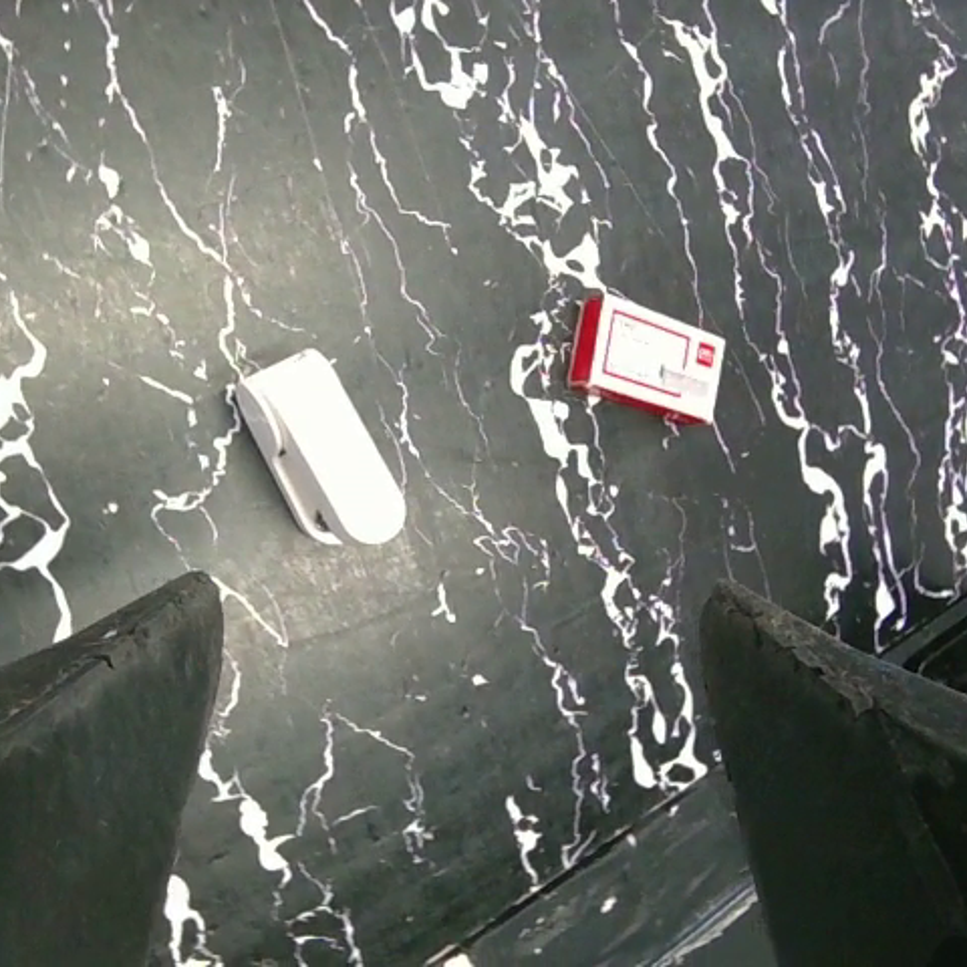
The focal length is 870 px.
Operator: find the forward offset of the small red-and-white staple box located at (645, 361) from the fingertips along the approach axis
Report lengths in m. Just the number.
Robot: 0.188
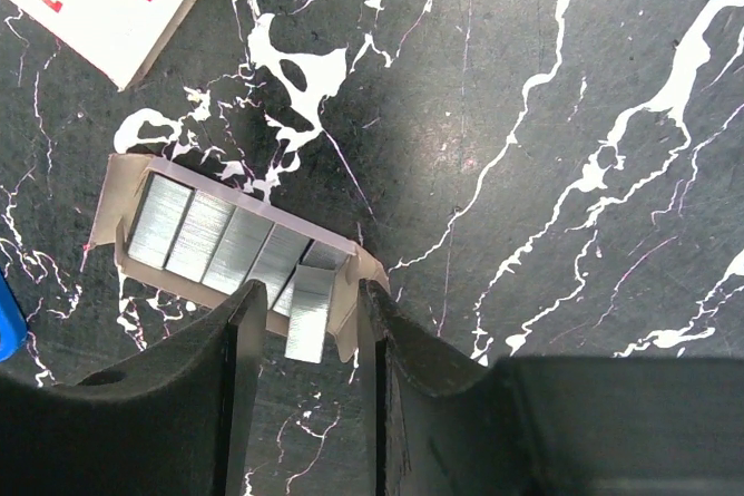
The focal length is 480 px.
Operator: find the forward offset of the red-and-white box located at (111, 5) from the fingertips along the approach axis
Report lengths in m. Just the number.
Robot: 0.029
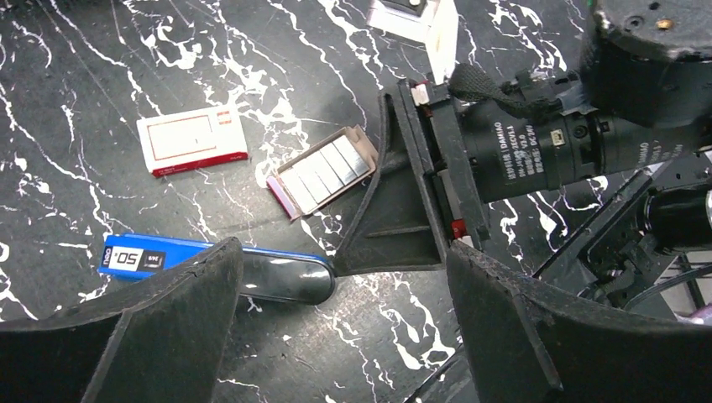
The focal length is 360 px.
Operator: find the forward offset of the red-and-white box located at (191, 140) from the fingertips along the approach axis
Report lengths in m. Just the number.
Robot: 0.118
